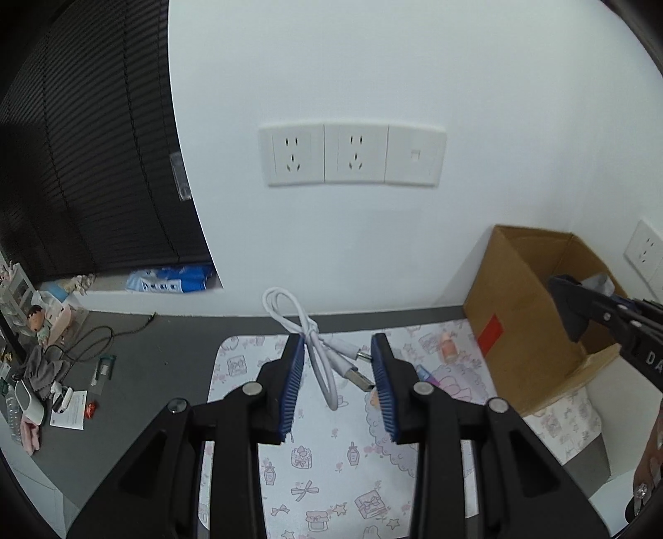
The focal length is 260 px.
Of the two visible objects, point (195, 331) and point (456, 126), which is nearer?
point (456, 126)

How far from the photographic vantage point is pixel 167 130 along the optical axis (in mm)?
278

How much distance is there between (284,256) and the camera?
0.42 metres

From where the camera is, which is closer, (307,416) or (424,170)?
(424,170)

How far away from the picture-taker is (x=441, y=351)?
17.52 inches

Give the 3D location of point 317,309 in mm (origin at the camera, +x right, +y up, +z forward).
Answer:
(-43, -69, 509)

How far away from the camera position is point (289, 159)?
30.6 cm

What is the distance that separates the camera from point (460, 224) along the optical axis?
0.39m

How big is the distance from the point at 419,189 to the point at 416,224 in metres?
0.06

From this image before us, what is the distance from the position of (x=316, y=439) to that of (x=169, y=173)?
0.49 meters

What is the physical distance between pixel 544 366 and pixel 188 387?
58.5cm

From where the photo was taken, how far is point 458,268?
0.46 m

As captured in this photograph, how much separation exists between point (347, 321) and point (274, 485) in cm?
33.8

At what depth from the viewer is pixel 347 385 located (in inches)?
15.79

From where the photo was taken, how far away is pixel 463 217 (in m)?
0.38

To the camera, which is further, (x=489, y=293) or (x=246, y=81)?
(x=489, y=293)

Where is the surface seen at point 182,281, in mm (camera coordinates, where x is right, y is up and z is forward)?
(-301, -13, 429)

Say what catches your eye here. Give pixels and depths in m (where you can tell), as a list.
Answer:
- patterned mat (331, 460): 0.304 m
- box (509, 299): 0.347 m
- coiled white USB cable (308, 331)
